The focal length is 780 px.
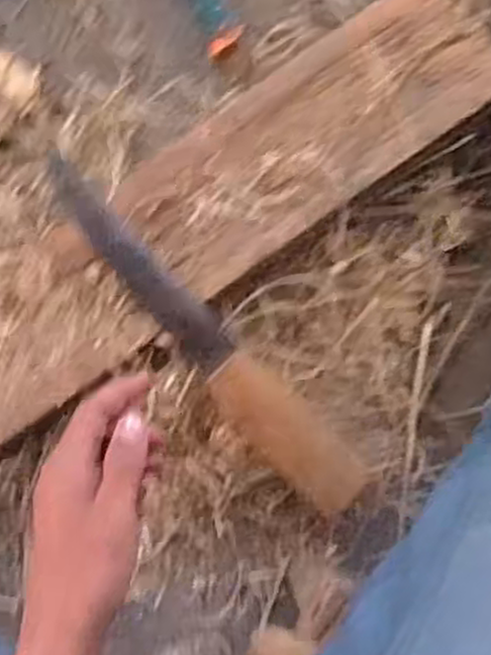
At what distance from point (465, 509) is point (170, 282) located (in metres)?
0.236

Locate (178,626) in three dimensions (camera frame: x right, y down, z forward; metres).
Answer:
(-0.054, 0.223, 0.599)

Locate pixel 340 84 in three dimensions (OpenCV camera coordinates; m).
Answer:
(0.068, -0.181, 0.585)

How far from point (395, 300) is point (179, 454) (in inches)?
7.83

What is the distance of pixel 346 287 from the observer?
0.600 m

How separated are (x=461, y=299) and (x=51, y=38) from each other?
0.386m

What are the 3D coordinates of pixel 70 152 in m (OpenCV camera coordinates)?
(-0.141, -0.140, 0.601)

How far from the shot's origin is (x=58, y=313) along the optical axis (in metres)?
0.562

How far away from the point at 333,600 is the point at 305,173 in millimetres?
290

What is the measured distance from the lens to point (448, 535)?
465 millimetres

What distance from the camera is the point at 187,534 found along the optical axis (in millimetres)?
599

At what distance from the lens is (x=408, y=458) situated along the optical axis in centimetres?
59.3

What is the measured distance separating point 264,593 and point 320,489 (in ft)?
0.314

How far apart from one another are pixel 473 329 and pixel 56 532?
36.3 centimetres

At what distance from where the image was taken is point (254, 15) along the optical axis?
621 mm

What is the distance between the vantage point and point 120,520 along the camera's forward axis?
0.392 metres

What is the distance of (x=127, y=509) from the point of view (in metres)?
0.395

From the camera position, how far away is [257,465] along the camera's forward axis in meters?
0.604
